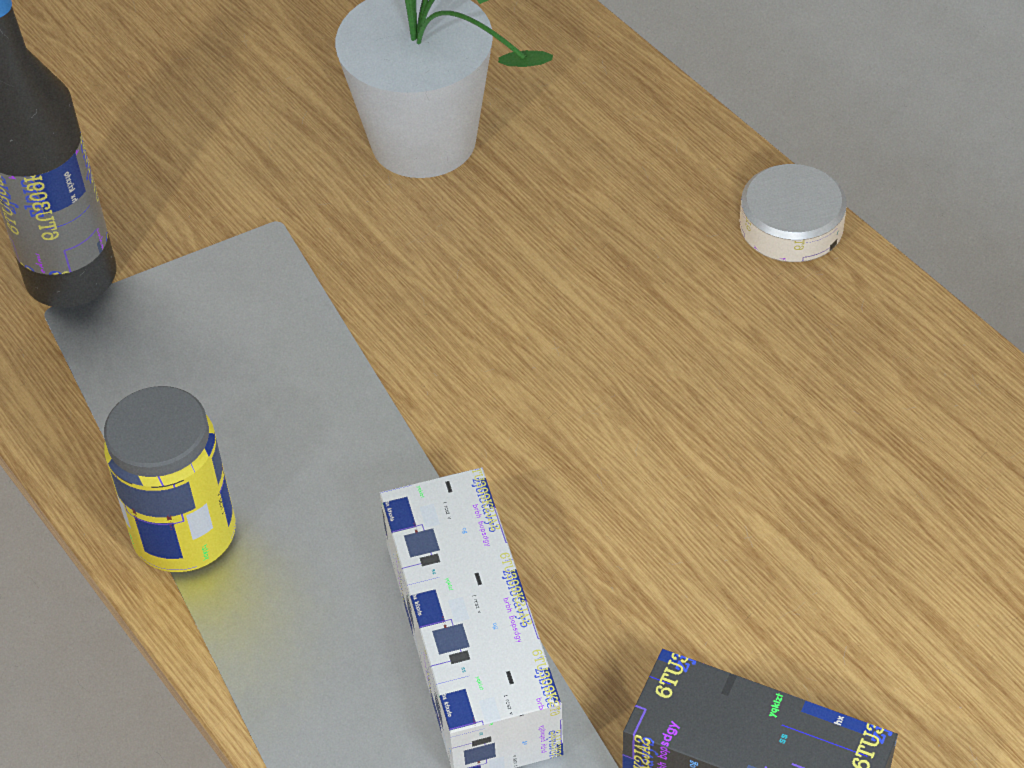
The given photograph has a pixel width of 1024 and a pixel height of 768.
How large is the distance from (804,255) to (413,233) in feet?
1.056

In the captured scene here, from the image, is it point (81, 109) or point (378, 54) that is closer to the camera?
point (378, 54)

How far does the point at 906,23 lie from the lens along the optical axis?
2.905 metres

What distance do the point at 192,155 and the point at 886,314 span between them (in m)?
0.606

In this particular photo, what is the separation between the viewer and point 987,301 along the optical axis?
2.578m

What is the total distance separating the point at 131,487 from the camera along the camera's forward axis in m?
1.433

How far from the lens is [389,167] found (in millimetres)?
1765

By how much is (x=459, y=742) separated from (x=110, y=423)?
0.329 metres

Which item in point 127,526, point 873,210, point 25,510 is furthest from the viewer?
point 873,210

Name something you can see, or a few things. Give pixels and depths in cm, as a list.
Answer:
- box (472, 624): 139.6 cm

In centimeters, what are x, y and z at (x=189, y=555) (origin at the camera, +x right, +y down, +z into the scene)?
(-23.2, 12.3, 149.4)

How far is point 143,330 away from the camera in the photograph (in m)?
1.663

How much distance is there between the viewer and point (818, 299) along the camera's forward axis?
5.451 feet

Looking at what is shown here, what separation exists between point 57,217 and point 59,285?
0.076 metres

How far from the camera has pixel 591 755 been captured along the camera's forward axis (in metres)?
1.409

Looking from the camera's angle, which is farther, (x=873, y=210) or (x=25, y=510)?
(x=873, y=210)

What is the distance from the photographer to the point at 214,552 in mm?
1507

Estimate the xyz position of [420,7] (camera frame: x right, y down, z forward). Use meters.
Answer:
(-0.074, -0.306, 1.686)
